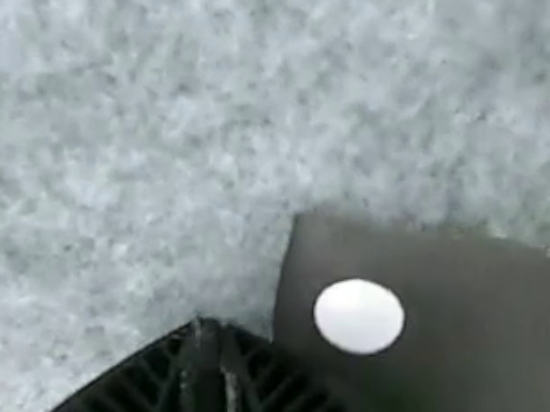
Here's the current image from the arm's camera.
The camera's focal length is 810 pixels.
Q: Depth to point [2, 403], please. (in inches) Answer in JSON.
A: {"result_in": 5.3}
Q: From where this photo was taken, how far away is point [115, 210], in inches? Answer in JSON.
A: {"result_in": 5.0}
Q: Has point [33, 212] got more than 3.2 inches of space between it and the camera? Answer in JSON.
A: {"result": true}
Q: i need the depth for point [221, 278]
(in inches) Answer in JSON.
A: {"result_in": 5.1}
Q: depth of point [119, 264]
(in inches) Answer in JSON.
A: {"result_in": 5.1}
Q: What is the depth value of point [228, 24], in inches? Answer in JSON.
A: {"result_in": 4.7}
